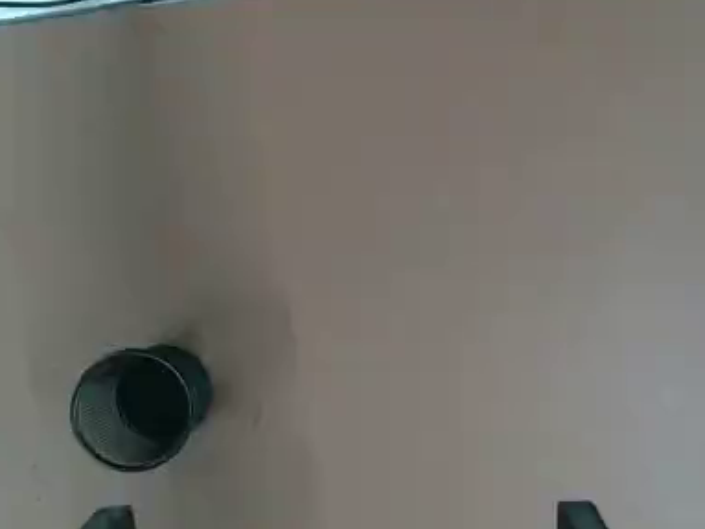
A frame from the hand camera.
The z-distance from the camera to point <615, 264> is 24.9 in.
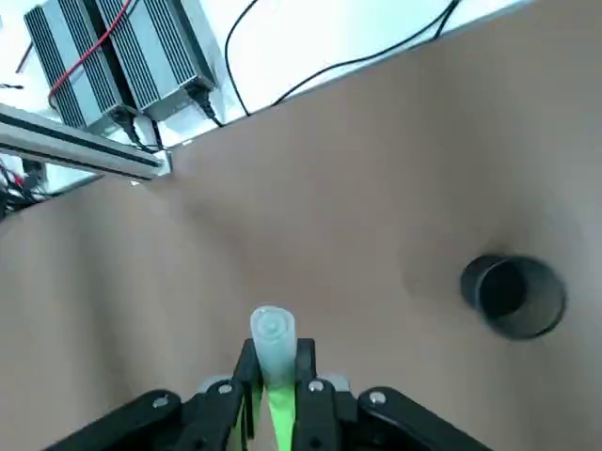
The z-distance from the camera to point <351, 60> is 21.2 in.
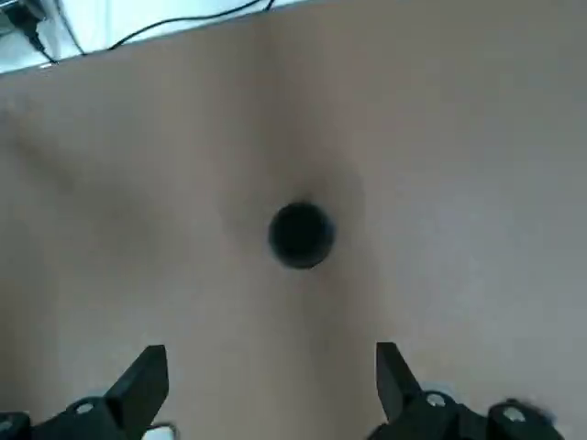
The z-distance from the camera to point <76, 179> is 22.1 in.
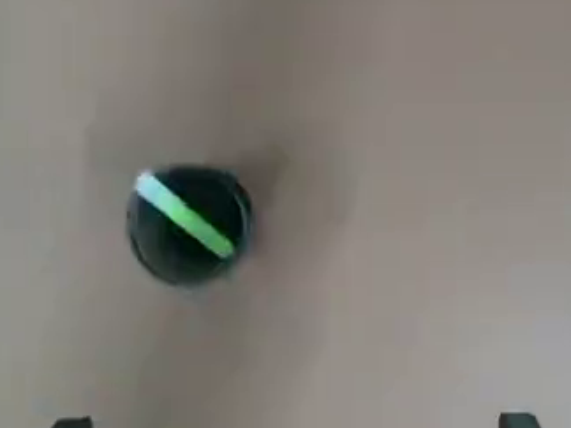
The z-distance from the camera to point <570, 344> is 23.5 in.
